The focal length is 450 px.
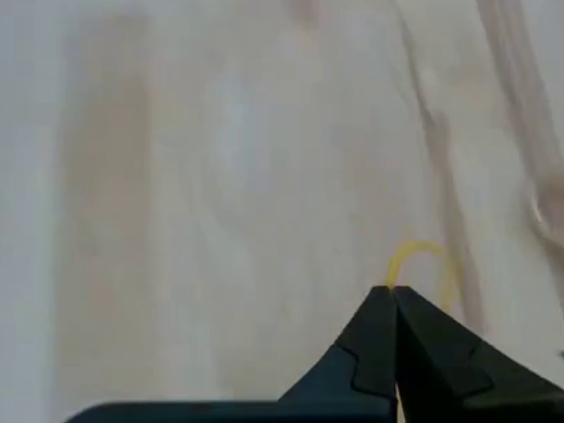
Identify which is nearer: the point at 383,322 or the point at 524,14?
the point at 383,322

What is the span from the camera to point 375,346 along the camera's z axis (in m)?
0.07

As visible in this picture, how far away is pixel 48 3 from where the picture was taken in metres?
0.27

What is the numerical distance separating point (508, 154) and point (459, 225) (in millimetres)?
48

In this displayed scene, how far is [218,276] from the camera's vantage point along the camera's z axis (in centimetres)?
20.7

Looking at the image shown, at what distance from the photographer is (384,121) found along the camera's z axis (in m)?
0.22

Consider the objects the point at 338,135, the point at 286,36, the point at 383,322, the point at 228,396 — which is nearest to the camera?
the point at 383,322

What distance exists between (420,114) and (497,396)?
191 mm

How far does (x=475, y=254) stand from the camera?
0.647 feet

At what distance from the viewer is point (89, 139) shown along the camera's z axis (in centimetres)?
23.7

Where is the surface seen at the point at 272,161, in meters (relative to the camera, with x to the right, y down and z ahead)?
(-0.004, -0.025, 0.223)

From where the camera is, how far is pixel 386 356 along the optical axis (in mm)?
68

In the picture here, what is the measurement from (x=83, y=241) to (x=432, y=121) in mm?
179

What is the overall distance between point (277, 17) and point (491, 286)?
0.18 m

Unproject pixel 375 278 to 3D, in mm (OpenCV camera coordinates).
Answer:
(43, 30, 199)

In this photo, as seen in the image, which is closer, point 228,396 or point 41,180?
point 228,396

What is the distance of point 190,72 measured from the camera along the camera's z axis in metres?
0.24

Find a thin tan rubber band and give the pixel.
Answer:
(419, 257)
